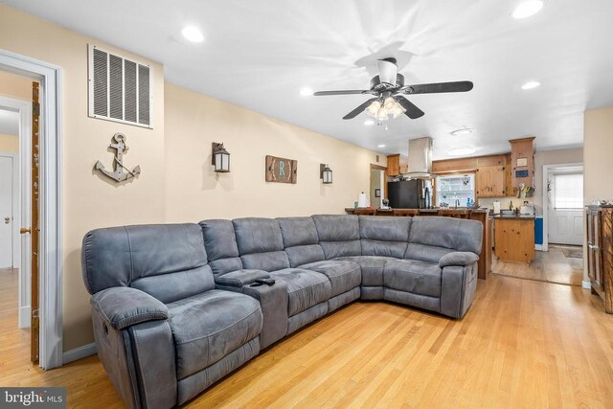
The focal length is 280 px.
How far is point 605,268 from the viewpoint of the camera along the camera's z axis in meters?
3.08

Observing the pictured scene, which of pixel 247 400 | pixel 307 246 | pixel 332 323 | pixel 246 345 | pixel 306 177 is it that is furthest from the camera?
pixel 306 177

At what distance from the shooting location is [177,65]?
8.76 feet

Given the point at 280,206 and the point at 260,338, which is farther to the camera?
the point at 280,206

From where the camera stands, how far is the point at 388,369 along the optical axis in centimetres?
206

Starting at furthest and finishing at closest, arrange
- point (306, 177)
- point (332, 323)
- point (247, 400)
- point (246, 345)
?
point (306, 177) > point (332, 323) > point (246, 345) > point (247, 400)

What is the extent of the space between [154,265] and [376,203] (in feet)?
18.7

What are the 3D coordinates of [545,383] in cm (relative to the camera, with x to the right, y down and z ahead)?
(163, 123, 188)

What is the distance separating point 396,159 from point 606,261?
4.57 m

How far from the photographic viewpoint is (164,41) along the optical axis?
228 centimetres

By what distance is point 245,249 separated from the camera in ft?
9.73

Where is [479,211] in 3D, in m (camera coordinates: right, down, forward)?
(2.80, 0.11, 4.46)

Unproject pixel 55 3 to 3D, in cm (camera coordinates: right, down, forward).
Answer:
(-169, -135, 185)

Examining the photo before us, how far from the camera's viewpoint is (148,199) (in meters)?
2.59

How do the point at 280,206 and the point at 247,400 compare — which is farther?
the point at 280,206

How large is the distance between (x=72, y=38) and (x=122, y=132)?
0.75m

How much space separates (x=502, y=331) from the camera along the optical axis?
2666 mm

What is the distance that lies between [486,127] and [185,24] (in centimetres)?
478

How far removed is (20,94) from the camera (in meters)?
2.76

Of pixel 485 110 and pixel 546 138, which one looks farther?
pixel 546 138

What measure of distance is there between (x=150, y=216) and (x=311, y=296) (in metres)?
1.72

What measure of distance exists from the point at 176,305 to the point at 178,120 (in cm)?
205

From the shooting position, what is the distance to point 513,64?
2590 millimetres
